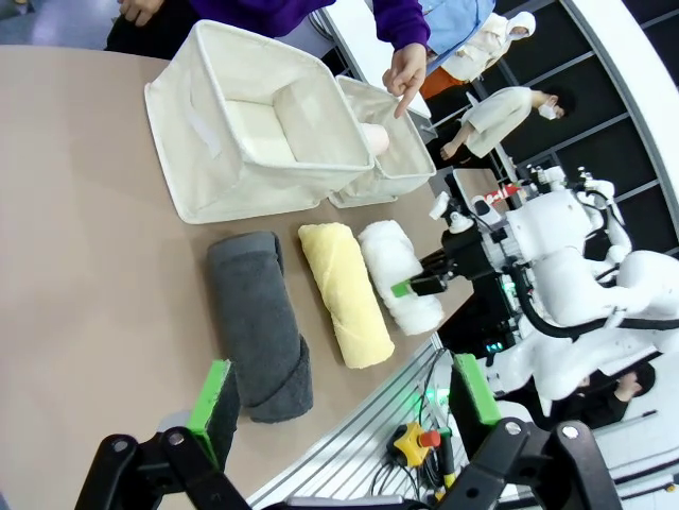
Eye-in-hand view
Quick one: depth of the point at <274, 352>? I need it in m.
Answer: 0.385 m
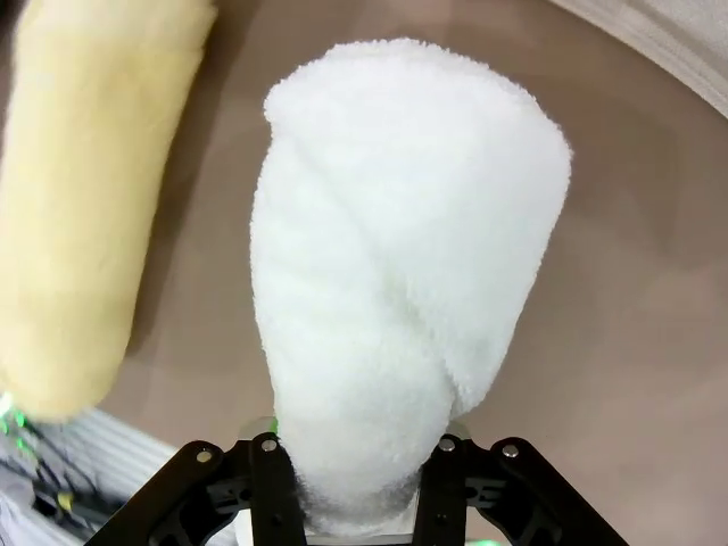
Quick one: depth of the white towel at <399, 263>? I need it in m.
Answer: 0.084 m
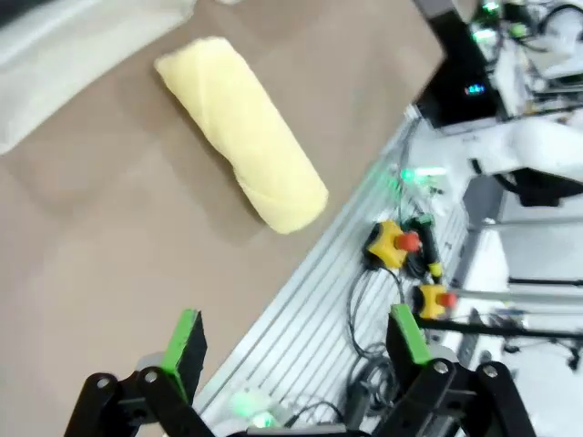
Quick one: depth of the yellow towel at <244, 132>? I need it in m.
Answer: 0.305 m
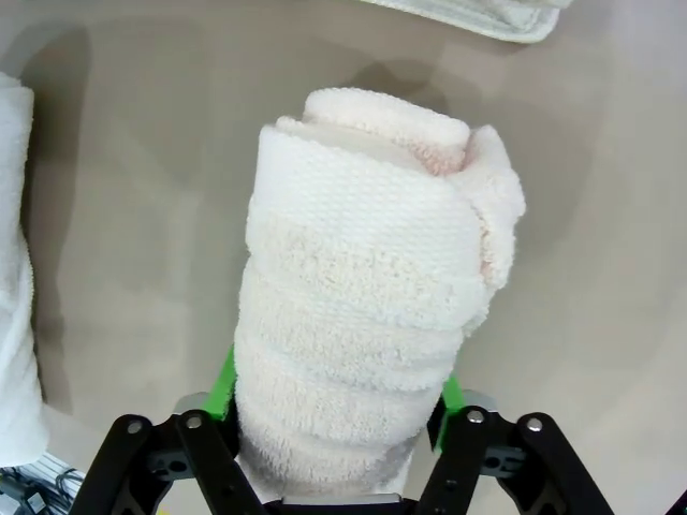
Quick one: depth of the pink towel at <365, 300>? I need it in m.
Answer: 0.077 m
